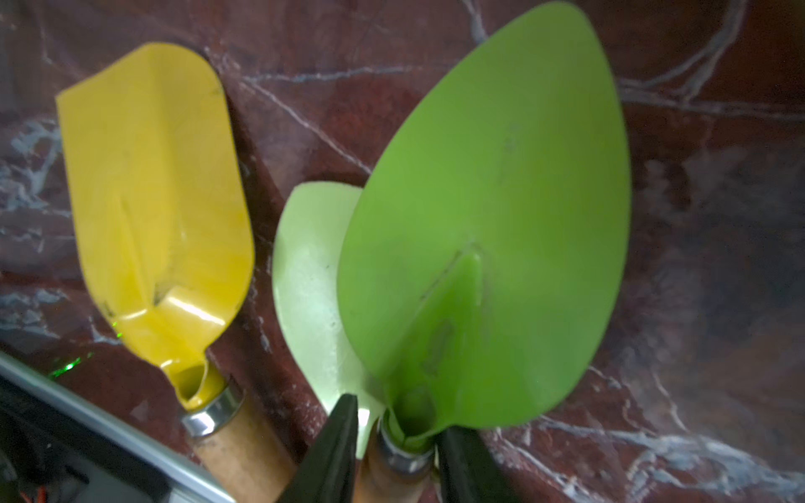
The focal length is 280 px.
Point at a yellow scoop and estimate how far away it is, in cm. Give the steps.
Pixel: (152, 196)
Endpoints: (77, 244), (248, 213)
Span in the image = √((248 - 77)² + (244 - 213)²) = 174 px
Physical span ≈ 5.6 cm
Depth = focal length × physical span / span in the image = 280 × 5.6 / 174 = 9.0 cm
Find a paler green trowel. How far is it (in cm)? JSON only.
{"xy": [310, 283], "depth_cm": 9.9}
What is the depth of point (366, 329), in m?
0.089
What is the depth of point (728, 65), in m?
0.068
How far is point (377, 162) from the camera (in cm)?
8.9
